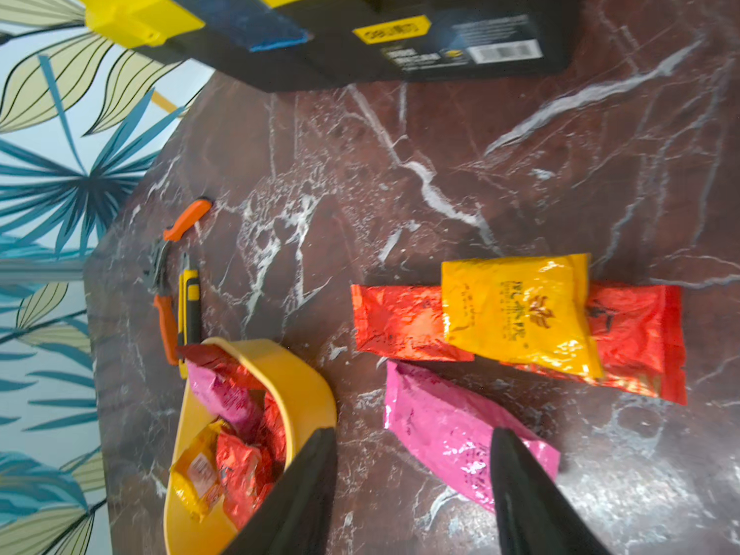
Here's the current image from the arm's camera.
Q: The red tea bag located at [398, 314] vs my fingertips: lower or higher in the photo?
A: Higher
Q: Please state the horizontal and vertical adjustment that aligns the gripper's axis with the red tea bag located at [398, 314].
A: 1.2 centimetres to the left; 6.4 centimetres down
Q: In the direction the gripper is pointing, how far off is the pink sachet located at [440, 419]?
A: 9.0 centimetres
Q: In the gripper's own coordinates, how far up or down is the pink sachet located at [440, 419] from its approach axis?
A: 10.2 centimetres down
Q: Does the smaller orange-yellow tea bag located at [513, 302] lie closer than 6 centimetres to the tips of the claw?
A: No
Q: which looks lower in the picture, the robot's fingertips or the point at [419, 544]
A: The point at [419, 544]
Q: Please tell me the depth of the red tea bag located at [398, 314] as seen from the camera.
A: 25.5 centimetres
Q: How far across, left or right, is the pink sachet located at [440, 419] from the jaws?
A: 1.9 centimetres to the right
